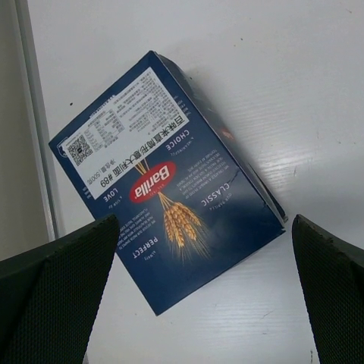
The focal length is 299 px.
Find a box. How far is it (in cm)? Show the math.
Pixel: (166, 183)
Opposite edges: (105, 91), (224, 270)
Apparent size = √((224 - 105)² + (270 - 91)²) = 215 px
True size ≈ 19.1 cm
Depth = focal length · true size / apparent size = 299 · 19.1 / 215 = 26.6 cm
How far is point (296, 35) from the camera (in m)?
0.296
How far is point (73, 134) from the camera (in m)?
0.277
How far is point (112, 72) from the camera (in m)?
0.350
